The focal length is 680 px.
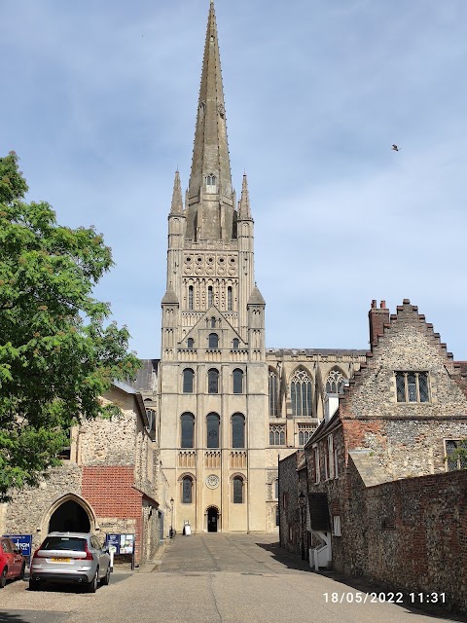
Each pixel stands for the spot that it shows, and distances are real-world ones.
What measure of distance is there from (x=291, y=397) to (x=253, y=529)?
1834 centimetres

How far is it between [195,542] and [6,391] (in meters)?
37.4

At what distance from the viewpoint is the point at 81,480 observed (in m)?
23.9

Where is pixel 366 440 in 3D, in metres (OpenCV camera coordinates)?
(4.46, 4.33, 22.81)

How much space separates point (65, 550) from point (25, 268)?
27.8 feet

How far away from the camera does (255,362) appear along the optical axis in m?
67.9

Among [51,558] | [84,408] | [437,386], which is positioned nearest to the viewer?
[84,408]

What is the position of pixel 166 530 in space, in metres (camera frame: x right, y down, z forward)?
(-4.81, 15.76, 49.00)

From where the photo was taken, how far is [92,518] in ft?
77.5

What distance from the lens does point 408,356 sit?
79.4 feet

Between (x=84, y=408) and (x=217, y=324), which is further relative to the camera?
(x=217, y=324)

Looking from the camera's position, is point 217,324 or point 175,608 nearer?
point 175,608

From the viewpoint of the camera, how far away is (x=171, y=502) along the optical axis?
62.2 metres

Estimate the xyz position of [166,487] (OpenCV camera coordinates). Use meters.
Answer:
(-5.21, 13.73, 53.12)

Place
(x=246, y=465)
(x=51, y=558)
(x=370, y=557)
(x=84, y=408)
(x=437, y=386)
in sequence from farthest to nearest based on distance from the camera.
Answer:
(x=246, y=465)
(x=437, y=386)
(x=370, y=557)
(x=51, y=558)
(x=84, y=408)

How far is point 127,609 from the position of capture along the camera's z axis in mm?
13367

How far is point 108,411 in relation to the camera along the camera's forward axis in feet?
44.8

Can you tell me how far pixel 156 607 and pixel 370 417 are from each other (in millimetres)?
11575

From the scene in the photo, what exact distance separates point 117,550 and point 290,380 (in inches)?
2187

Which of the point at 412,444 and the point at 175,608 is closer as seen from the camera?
the point at 175,608

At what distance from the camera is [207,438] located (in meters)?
66.4

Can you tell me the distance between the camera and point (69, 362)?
37.1 feet

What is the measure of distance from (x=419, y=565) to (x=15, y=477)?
927 centimetres
